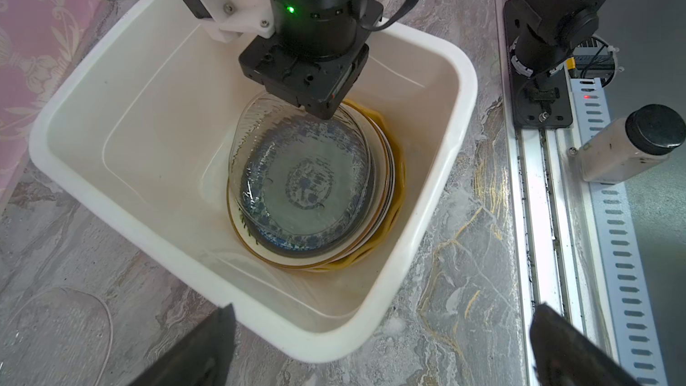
Aligning the TCP with the capped bottle requires a shift to the right.
Looking through the camera, the white plastic bin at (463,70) is about 23.2cm away.
To line the gripper up with the white plastic bin, it should move 6.2cm to the right and 3.3cm up.
To be level with the capped bottle, the gripper must still advance 19.4cm.
